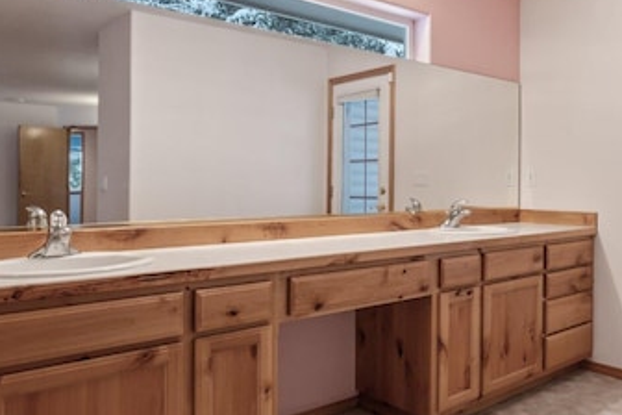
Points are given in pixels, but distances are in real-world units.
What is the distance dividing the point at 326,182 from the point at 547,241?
1148 millimetres

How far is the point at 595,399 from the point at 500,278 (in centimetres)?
83

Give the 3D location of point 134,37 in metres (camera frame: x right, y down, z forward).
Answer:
(-0.62, -0.61, 2.15)

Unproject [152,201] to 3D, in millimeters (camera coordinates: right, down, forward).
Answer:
(-554, -26, 2170)

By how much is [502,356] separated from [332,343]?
0.79m

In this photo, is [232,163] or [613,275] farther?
[613,275]

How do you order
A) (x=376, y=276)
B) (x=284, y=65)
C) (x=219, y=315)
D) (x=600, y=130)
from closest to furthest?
(x=219, y=315)
(x=376, y=276)
(x=284, y=65)
(x=600, y=130)

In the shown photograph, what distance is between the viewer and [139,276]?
1.57 m

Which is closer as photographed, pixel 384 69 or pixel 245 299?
pixel 245 299

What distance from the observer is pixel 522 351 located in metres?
2.61

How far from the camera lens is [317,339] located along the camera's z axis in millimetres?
2599

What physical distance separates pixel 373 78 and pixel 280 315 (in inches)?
53.0

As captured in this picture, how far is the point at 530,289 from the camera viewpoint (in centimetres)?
262

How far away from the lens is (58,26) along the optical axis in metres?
2.05

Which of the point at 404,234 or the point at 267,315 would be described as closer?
the point at 267,315

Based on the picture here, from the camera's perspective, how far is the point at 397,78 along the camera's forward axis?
2790mm

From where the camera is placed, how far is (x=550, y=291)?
8.94 ft

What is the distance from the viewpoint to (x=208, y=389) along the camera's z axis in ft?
5.61

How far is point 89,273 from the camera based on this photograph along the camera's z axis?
5.15ft

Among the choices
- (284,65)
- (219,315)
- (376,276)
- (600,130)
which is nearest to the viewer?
(219,315)

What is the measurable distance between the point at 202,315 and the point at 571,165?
91.8 inches

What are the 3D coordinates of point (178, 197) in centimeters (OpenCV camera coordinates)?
(-47, -4, 221)

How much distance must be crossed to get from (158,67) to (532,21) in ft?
7.43
